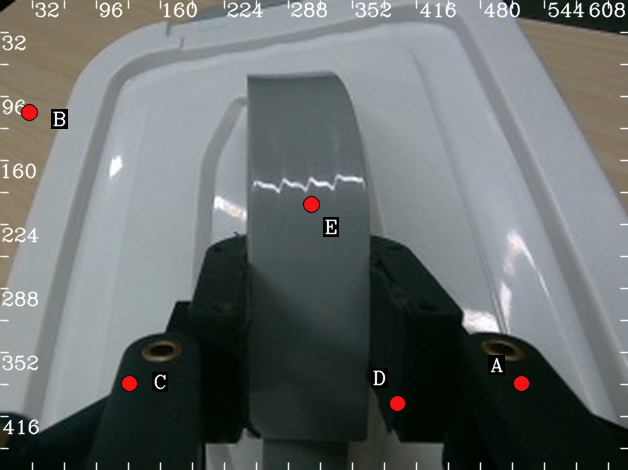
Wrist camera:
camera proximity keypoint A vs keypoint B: keypoint A
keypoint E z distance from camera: 9 cm
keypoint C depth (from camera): 6 cm
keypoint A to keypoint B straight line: 45 cm
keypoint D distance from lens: 8 cm
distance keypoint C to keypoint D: 4 cm
